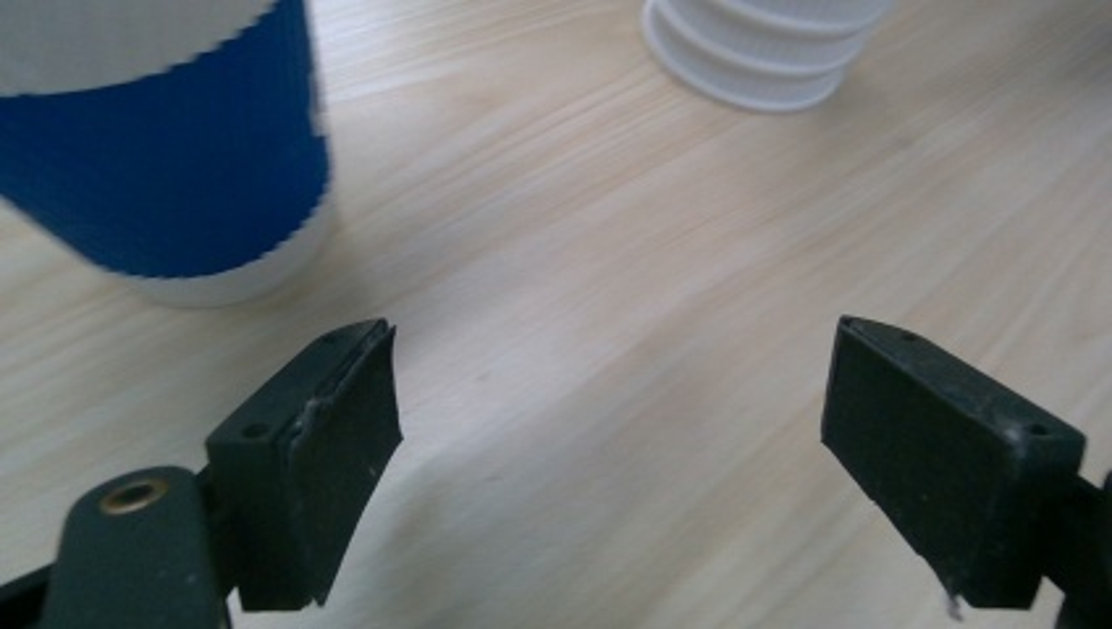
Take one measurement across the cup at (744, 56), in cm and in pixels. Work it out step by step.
Actual size ~ 6.7 cm
Edges: (656, 56), (856, 56)
Size in the image = 856 - 656 = 200 px
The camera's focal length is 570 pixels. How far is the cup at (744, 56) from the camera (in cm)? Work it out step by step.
Depth = focal length * actual size / size in the image = 570 * 6.7 / 200 = 19.1 cm
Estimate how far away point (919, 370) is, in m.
0.068
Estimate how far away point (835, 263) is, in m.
0.172
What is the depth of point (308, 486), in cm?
7.0
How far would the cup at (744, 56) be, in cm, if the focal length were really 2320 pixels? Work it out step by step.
Depth = focal length * actual size / size in the image = 2320 * 6.7 / 200 = 77.7 cm
